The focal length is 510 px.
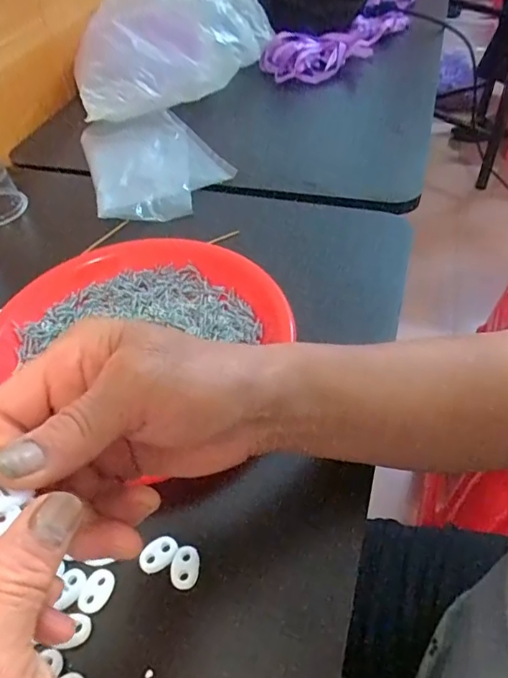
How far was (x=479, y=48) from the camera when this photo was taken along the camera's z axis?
6.213 feet

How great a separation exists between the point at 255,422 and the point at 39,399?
92 mm

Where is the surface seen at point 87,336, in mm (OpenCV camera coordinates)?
(-69, -1, 210)

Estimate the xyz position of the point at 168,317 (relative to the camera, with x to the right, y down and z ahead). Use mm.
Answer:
(-68, -17, 405)

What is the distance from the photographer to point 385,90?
74.9cm

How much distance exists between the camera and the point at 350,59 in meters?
0.73

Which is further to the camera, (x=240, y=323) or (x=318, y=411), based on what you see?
(x=240, y=323)

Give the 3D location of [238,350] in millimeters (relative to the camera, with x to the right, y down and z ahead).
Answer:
(-7, 5, 237)

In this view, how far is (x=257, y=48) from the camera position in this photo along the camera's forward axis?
69.8 cm

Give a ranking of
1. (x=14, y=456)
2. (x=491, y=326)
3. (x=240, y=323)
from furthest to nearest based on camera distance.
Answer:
(x=491, y=326) > (x=240, y=323) > (x=14, y=456)

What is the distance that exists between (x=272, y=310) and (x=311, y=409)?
0.16 m

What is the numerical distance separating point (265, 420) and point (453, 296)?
5.336ft

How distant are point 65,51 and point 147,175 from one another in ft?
1.04

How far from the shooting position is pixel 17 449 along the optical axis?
0.603ft

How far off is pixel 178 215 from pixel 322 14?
57.5cm

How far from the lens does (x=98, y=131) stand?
593 mm

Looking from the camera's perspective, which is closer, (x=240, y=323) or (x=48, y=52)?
(x=240, y=323)

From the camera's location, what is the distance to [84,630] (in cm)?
26.6

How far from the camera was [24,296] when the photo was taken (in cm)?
41.7

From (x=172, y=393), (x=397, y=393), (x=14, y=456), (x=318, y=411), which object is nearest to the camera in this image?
(x=14, y=456)

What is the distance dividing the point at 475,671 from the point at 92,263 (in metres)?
0.41

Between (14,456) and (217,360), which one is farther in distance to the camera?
(217,360)

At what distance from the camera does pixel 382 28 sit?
77.0 cm
